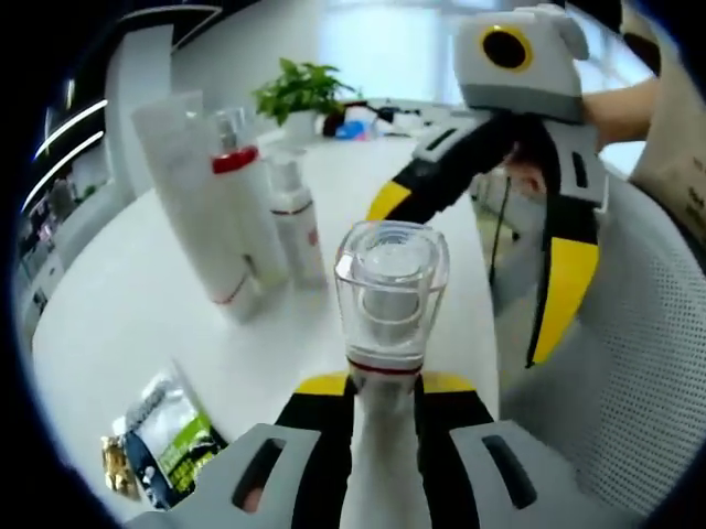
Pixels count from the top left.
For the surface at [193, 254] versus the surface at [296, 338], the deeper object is the surface at [296, 338].
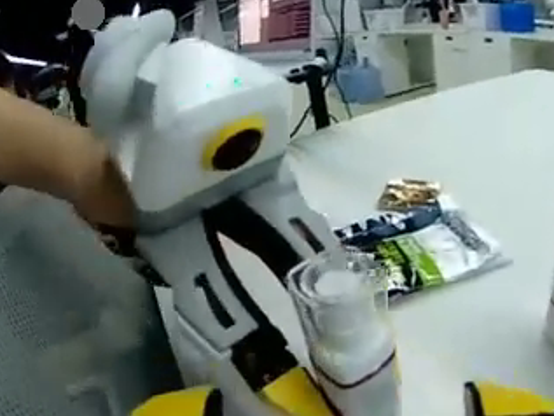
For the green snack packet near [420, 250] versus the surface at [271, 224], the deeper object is the green snack packet near [420, 250].
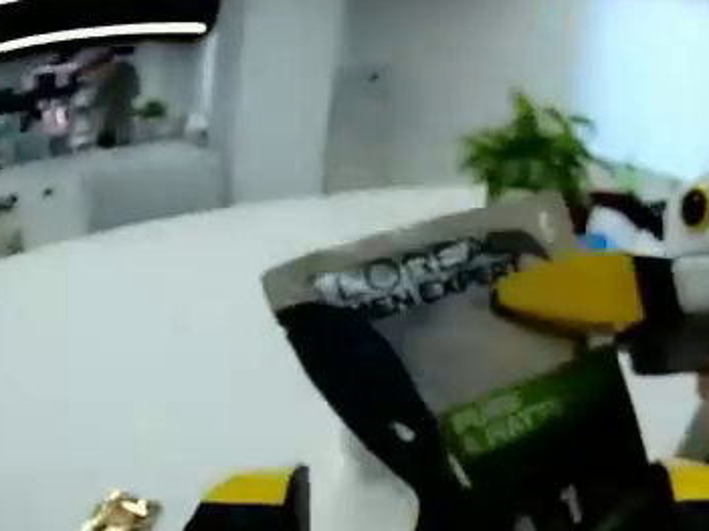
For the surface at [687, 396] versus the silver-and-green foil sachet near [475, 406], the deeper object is the surface at [687, 396].
